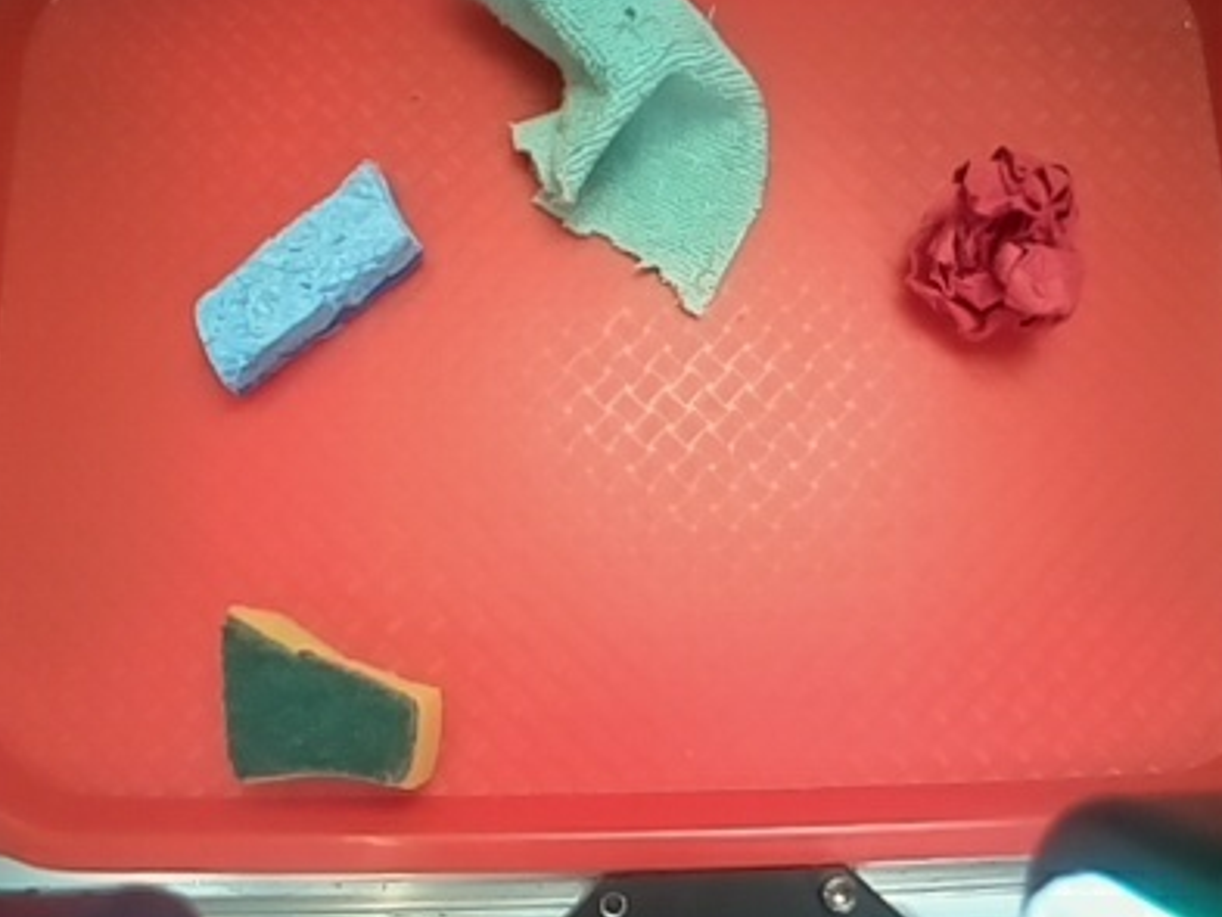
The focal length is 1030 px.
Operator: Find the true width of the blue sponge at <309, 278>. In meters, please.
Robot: 0.028 m
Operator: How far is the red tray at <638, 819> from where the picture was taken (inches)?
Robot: 10.6 in
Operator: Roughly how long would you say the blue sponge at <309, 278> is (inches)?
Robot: 2.6 in
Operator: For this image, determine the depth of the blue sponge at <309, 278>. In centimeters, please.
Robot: 27.4 cm
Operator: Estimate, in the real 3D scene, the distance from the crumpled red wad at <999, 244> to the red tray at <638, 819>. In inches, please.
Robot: 7.0 in
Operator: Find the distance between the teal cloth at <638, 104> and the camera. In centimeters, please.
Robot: 27.6 cm
